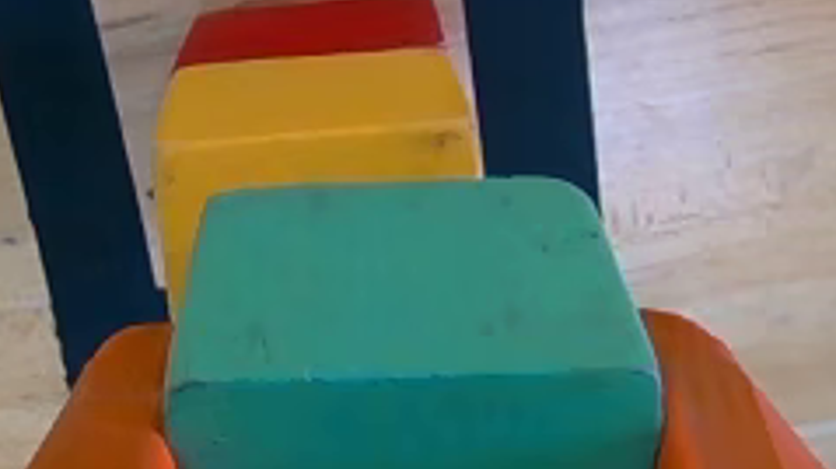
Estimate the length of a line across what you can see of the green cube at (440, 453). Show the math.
True size ≈ 4.0 cm
Edges: (181, 461), (660, 447)
Apparent size = √((660 - 181)² + (461 - 447)²) = 479 px
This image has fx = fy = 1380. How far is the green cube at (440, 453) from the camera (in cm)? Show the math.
Distance from the camera = focal length × true size / apparent size = 1380 × 4.0 / 479 = 11.5 cm
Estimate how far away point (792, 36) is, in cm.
23.4
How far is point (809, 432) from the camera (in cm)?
26.3
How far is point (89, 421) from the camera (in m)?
0.12
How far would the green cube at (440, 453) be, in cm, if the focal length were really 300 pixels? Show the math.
Distance from the camera = focal length × true size / apparent size = 300 × 4.0 / 479 = 2.5 cm
